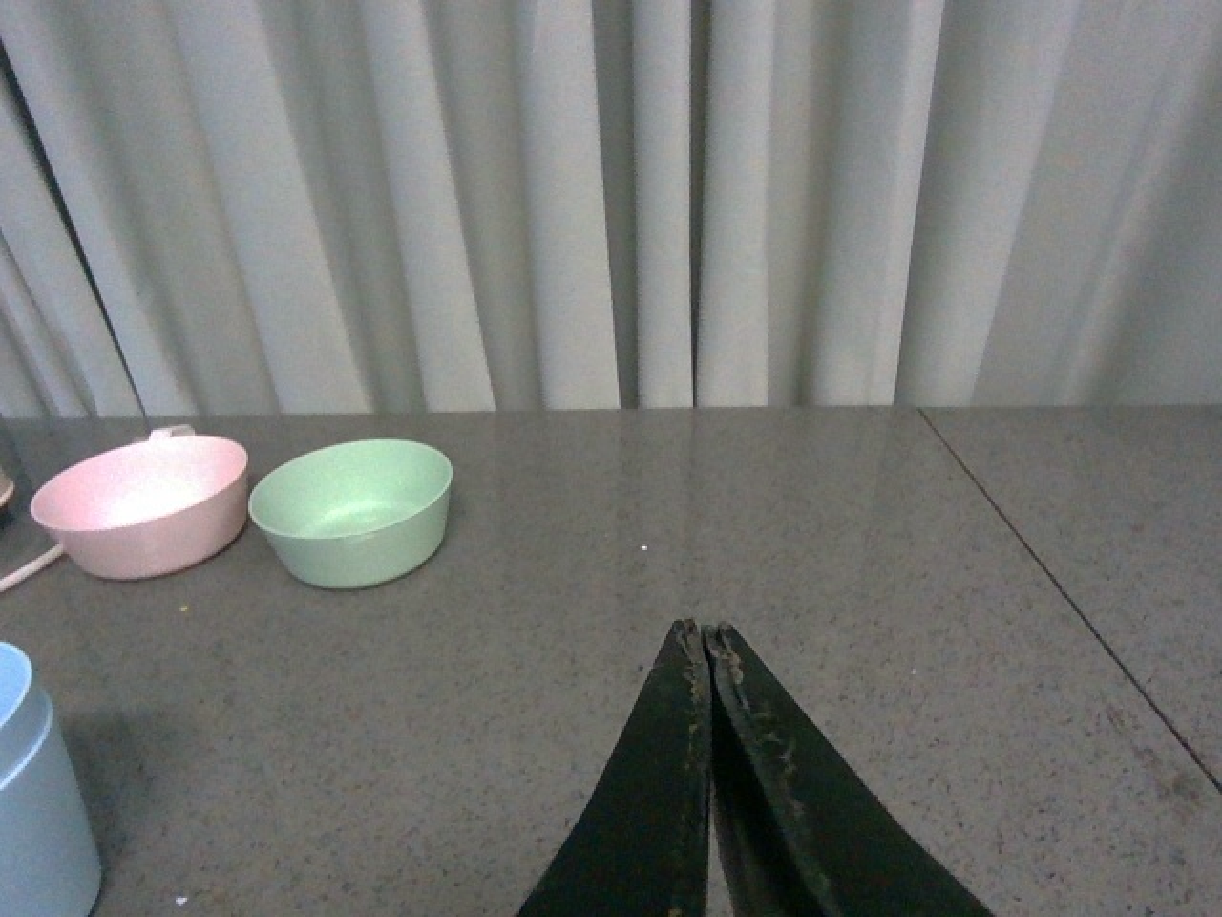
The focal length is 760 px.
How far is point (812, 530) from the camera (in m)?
0.486
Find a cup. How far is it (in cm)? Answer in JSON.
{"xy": [48, 854], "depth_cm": 24.3}
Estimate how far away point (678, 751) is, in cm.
7.2
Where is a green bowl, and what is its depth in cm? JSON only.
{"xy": [350, 514], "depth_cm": 50.3}
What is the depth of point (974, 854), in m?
0.287
